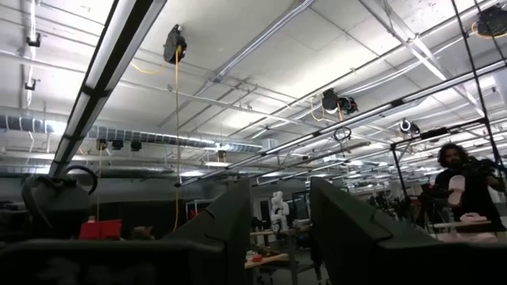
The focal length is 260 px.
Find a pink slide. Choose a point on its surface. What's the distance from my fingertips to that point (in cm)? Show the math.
Where the fingertips would meet: at (279, 187), depth ≈ 10.9 cm
Pink slide: at (456, 183), depth ≈ 233.3 cm
Ahead = object depth - fingertip depth = 233.3 - 10.9 = 222.4 cm
Right of the fingertips ≈ 184.4 cm
Down from the fingertips ≈ 34.0 cm
Total distance = sqrt(ahead^2 + right^2 + down^2) = sqrt(222.4^2 + 184.4^2 + 34.0^2) = 290.9 cm
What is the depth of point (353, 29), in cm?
300.4
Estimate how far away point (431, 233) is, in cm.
225.5
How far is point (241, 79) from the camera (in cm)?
356.6
